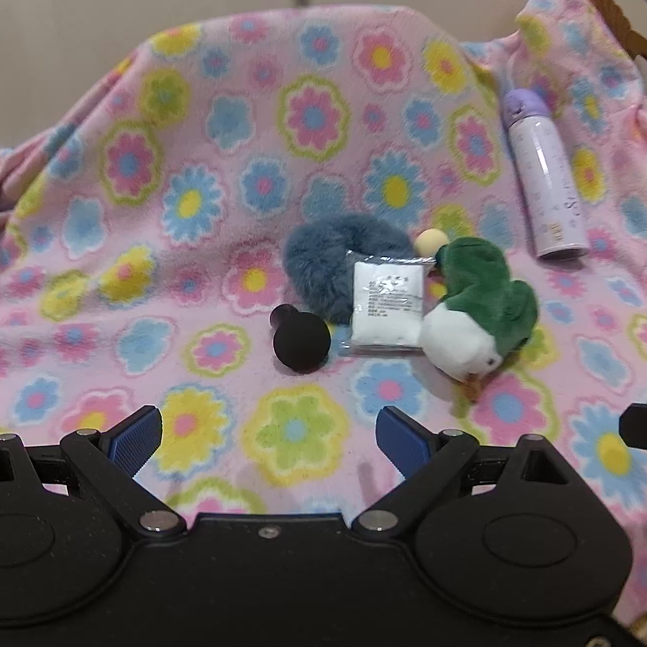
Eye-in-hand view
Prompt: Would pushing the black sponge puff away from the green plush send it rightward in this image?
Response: no

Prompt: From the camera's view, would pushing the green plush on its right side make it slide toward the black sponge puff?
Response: yes

